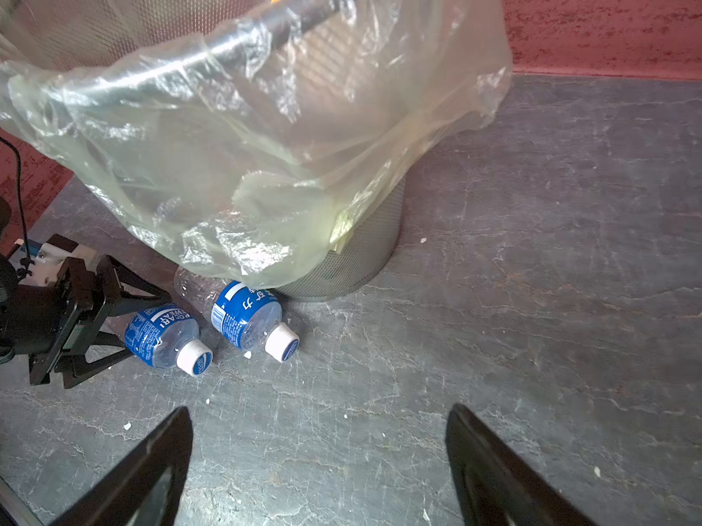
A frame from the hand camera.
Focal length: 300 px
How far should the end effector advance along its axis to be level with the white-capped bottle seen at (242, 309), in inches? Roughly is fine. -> 7 inches more.
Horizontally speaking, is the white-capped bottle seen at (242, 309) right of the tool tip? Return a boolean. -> False
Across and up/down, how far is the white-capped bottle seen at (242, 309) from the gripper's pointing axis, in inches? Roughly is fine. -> Move 3 inches to the left and 4 inches down.
